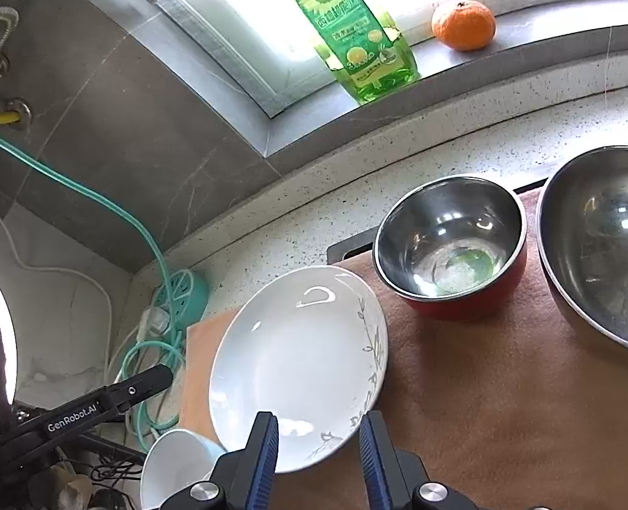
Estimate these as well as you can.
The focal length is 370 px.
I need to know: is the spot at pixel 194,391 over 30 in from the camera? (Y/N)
N
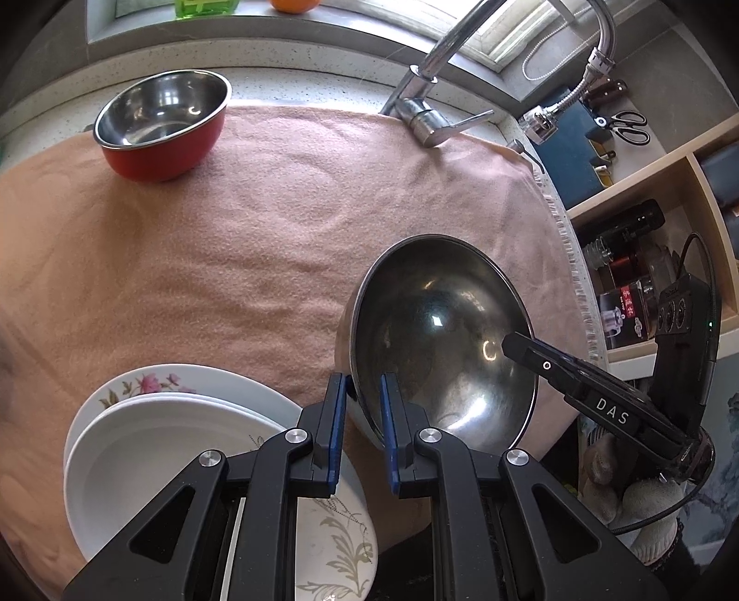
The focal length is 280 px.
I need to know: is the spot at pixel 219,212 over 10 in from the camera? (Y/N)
N
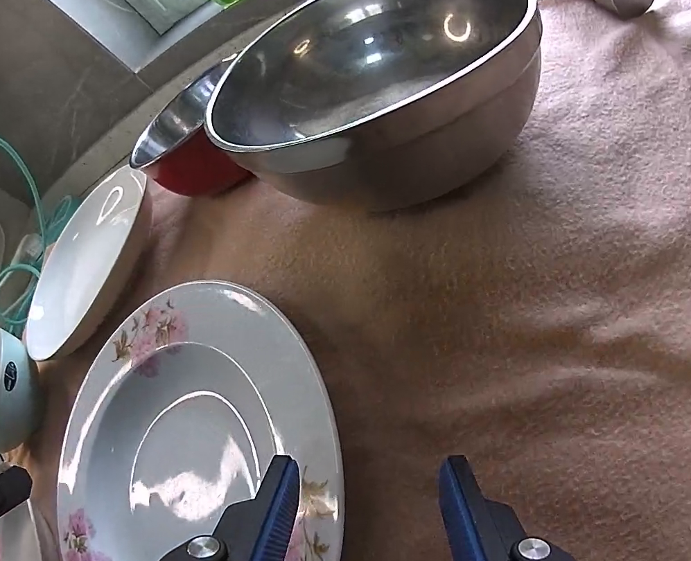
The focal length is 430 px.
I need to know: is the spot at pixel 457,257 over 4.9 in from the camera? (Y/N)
Y
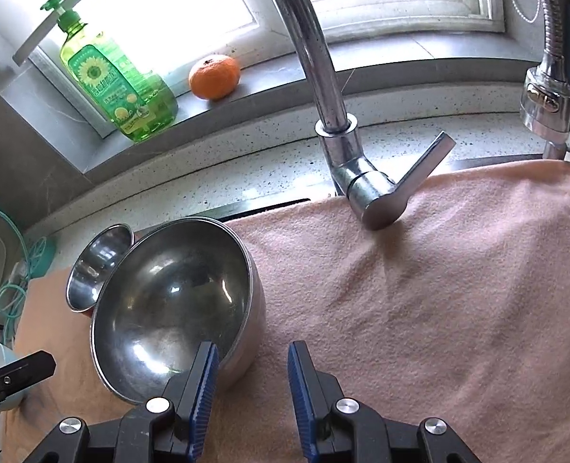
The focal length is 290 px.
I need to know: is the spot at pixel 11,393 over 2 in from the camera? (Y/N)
Y
